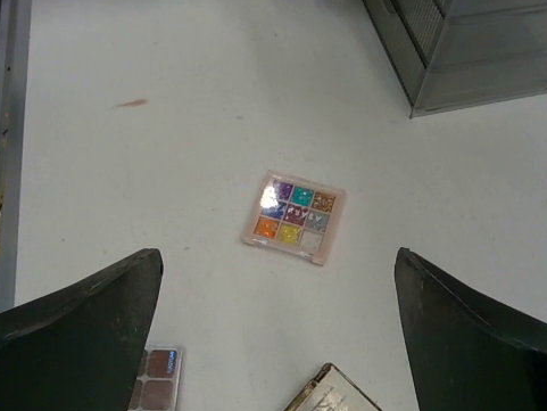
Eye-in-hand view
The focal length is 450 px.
Set the gripper width for the multicolour palette at (297, 212): how wide is it, in cm? Digits only.
7.2
